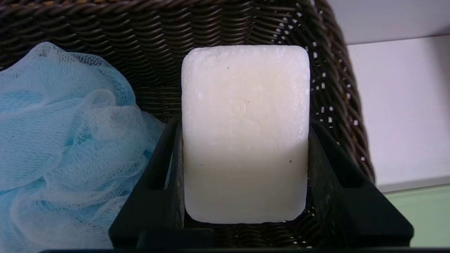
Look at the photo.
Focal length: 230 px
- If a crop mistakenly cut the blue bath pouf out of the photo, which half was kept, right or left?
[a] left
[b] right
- [b] right
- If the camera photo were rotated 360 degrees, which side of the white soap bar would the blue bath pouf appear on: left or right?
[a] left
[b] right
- [a] left
